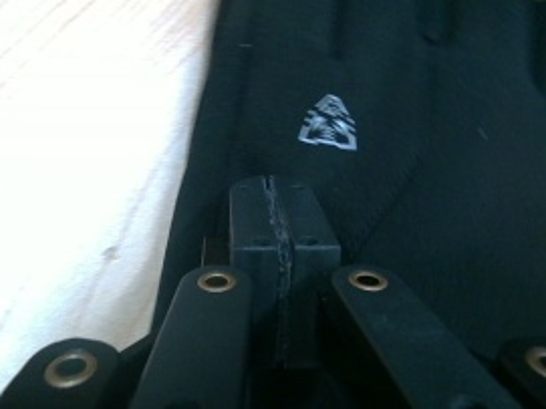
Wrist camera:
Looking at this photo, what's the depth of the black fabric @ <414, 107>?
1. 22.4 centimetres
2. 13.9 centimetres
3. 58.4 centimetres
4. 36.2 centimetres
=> 2
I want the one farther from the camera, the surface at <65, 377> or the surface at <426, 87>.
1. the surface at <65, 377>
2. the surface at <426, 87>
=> 2
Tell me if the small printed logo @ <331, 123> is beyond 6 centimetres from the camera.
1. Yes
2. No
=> 1
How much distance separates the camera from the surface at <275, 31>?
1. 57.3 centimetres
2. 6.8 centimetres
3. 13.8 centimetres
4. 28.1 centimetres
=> 3
